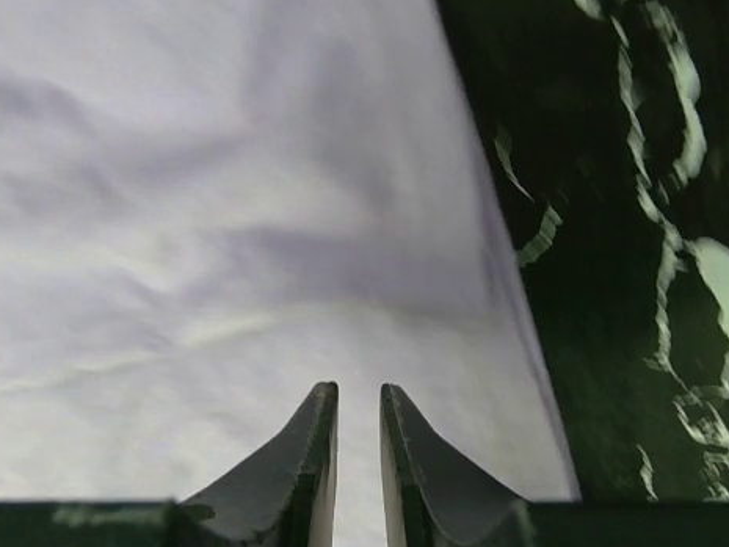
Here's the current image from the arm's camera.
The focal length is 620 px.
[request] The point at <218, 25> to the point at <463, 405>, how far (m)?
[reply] Just about 0.120 m.
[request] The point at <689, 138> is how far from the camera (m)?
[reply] The camera is 0.134 m from the point at <689, 138>.
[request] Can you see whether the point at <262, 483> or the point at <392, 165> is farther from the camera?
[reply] The point at <392, 165> sits farther back.
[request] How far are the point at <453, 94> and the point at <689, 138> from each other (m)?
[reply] roughly 0.052 m
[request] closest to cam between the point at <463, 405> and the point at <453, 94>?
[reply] The closer one is the point at <453, 94>.
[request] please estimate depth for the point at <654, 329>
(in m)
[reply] I'd say 0.149 m.
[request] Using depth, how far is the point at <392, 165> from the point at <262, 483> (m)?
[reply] roughly 0.093 m
